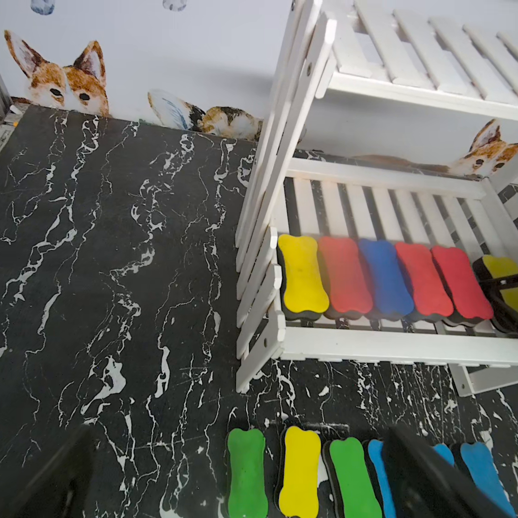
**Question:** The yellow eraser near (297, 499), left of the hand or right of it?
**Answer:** right

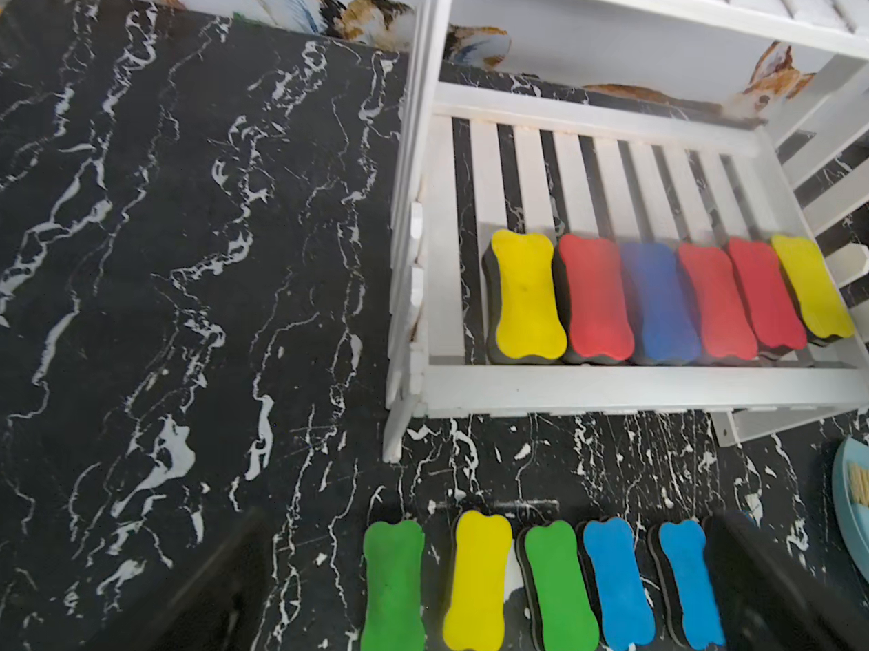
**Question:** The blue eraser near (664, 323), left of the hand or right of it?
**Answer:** right

